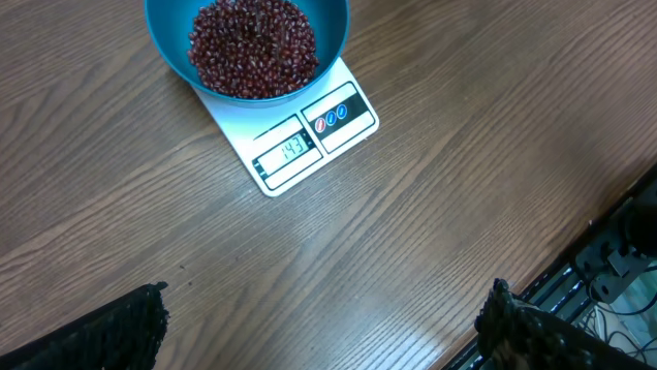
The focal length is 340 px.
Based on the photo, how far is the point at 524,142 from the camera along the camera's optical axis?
425 millimetres

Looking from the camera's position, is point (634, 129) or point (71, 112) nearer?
point (71, 112)

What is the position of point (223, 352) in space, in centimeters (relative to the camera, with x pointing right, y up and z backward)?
(-10.6, -17.0, -33.8)

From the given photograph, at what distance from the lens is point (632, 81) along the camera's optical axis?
466 millimetres

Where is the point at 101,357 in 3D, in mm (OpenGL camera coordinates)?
(-49, -37, -72)

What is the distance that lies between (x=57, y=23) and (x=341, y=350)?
0.459 meters

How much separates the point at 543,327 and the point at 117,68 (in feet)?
1.383

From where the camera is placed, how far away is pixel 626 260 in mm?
385

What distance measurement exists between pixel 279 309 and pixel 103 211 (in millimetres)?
204

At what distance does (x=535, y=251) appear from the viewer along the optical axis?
1.344 feet

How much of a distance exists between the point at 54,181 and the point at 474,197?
0.456 metres

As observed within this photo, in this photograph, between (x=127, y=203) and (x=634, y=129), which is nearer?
(x=127, y=203)

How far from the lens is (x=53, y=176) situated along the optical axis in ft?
1.088

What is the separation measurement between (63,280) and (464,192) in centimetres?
43.6

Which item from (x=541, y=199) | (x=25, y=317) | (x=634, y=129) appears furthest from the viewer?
(x=634, y=129)

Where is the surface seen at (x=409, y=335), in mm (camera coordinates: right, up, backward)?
(90, -168, -372)

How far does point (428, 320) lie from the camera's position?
1.236 feet

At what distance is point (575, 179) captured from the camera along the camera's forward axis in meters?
0.431

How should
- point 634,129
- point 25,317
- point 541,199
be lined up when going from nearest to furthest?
1. point 25,317
2. point 541,199
3. point 634,129

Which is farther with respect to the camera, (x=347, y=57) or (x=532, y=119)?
(x=532, y=119)

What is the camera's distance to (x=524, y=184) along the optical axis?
418 mm

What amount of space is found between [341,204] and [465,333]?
20.7 centimetres

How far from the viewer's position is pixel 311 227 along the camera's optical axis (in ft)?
1.206
